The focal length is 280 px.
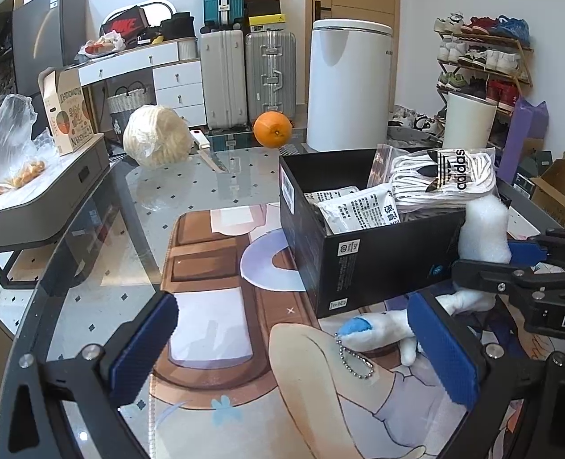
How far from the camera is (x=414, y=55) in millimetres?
1902

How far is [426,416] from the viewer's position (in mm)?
119

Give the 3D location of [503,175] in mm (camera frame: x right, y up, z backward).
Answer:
(1217, 276, -1130)

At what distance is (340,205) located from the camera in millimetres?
205

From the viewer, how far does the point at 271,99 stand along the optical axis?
69.36 inches

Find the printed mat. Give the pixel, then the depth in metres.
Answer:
(215,336), 0.176 metres

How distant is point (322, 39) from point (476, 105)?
9.81 inches

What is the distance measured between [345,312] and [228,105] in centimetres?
185.8

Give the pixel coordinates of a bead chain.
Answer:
(344, 356)

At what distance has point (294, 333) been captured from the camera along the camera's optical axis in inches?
7.03

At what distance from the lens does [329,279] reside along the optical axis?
0.163m

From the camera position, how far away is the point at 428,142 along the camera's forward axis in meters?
0.509

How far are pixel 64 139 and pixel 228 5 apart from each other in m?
1.357

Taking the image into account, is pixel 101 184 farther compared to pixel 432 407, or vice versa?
pixel 101 184

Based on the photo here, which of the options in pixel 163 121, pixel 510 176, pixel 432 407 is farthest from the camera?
pixel 510 176

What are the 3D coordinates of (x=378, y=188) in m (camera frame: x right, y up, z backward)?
(0.080, 0.033, -0.215)

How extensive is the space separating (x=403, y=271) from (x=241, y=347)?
0.123m

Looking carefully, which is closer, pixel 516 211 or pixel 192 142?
pixel 516 211

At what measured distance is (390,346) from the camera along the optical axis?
164 millimetres
